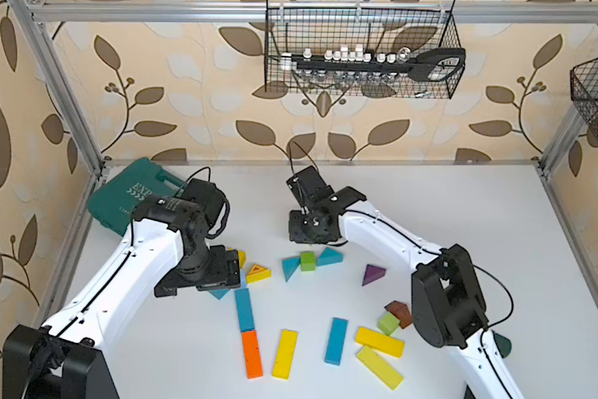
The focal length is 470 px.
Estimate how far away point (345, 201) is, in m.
0.802
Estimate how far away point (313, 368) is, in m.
0.890
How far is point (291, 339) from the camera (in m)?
0.926
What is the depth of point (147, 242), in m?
0.556
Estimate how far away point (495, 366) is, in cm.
66.3
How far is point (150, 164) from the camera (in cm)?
117.2
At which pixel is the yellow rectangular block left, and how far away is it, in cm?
(285, 354), 90.4 cm
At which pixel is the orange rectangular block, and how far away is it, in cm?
(252, 357), 90.1 cm
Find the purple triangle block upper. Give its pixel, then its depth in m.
(370, 274), 0.994 m
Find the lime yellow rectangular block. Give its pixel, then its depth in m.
(365, 354), 0.901 m
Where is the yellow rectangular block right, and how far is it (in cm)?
(365, 337), 93.0 cm
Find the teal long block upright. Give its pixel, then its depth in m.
(338, 334), 0.932 m
